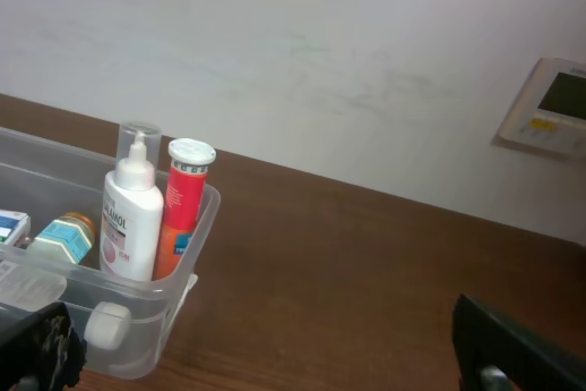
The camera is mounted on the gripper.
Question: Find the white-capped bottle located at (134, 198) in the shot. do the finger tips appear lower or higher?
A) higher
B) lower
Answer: B

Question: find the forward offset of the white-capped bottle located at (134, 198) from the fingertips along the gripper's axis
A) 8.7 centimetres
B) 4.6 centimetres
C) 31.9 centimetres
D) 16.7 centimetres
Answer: D

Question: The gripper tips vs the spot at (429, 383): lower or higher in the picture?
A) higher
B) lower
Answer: A

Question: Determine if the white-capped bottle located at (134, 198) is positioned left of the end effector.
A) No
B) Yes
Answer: B

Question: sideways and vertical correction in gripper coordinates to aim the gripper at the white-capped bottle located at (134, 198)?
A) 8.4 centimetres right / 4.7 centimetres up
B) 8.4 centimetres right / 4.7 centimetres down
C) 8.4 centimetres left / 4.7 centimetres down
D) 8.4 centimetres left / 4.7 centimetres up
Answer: C

